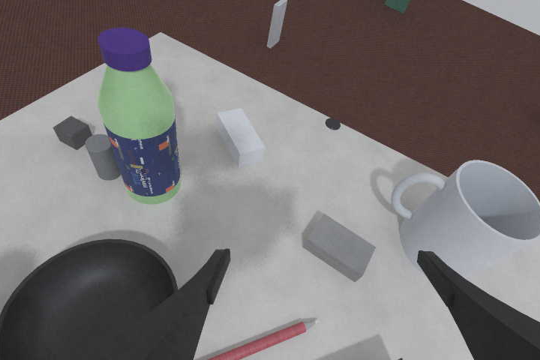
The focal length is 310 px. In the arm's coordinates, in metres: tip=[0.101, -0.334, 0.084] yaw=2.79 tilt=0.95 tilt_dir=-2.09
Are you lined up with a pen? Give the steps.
Pen: pixel (265, 342)
Going straight down, the gripper lands at: (257, 339)
Offset right in the image ≈ 0.007 m
Offset up in the image ≈ -0.003 m
Image right, in the arm's axes = (cos(yaw), sin(yaw)) = (cos(2.79), sin(2.79)) = (-0.939, 0.344)
Image up, in the arm's axes = (-sin(yaw), cos(yaw)) = (-0.344, -0.939)
Move = offset right × image right + offset up × image up = 0.007 × (-0.939, 0.344) + (-0.003) × (-0.344, -0.939) = (-0.006, 0.005) m
Target = tip + move = (0.101, -0.334) + (-0.006, 0.005) = (0.095, -0.329) m
Distance to move = √((-0.006)² + 0.005²) = 0.008 m
Lined up (within 0.02 m)? 0.008 < 0.02, so yes
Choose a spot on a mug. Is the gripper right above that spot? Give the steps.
Mug: pixel (459, 223)
Going straight down, the gripper lands at: (257, 339)
Offset right in the image ≈ 0.166 m
Offset up in the image ≈ 0.091 m
Image right, in the arm's axes = (cos(yaw), sin(yaw)) = (cos(2.79), sin(2.79)) = (-0.939, 0.344)
Image up, in the arm's axes = (-sin(yaw), cos(yaw)) = (-0.344, -0.939)
Move = offset right × image right + offset up × image up = 0.166 × (-0.939, 0.344) + 0.091 × (-0.344, -0.939) = (-0.187, -0.028) m
Target = tip + move = (0.101, -0.334) + (-0.187, -0.028) = (-0.086, -0.362) m
Distance to move = √((-0.187)² + (-0.028)²) = 0.189 m
Lined up (within 0.02 m)? 0.189 ≥ 0.02, so no
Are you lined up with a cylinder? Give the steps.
Cylinder: pixel (103, 157)
Going straight down, the gripper lands at: (257, 339)
Offset right in the image ≈ -0.162 m
Offset up in the image ≈ 0.141 m
Image right, in the arm's axes = (cos(yaw), sin(yaw)) = (cos(2.79), sin(2.79)) = (-0.939, 0.344)
Image up, in the arm's axes = (-sin(yaw), cos(yaw)) = (-0.344, -0.939)
Move = offset right × image right + offset up × image up = -0.162 × (-0.939, 0.344) + 0.141 × (-0.344, -0.939) = (0.104, -0.188) m
Target = tip + move = (0.101, -0.334) + (0.104, -0.188) = (0.205, -0.522) m
Distance to move = √(0.104² + (-0.188)²) = 0.215 m
Lined up (within 0.02 m)? 0.215 ≥ 0.02, so no
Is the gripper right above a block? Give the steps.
Block: pixel (340, 247)
Going straight down, the gripper lands at: (257, 339)
Offset right in the image ≈ 0.075 m
Offset up in the image ≈ 0.086 m
Image right, in the arm's axes = (cos(yaw), sin(yaw)) = (cos(2.79), sin(2.79)) = (-0.939, 0.344)
Image up, in the arm's axes = (-sin(yaw), cos(yaw)) = (-0.344, -0.939)
Move = offset right × image right + offset up × image up = 0.075 × (-0.939, 0.344) + 0.086 × (-0.344, -0.939) = (-0.100, -0.055) m
Target = tip + move = (0.101, -0.334) + (-0.100, -0.055) = (0.001, -0.389) m
Distance to move = √((-0.100)² + (-0.055)²) = 0.114 m
Lined up (within 0.02 m)? 0.114 ≥ 0.02, so no
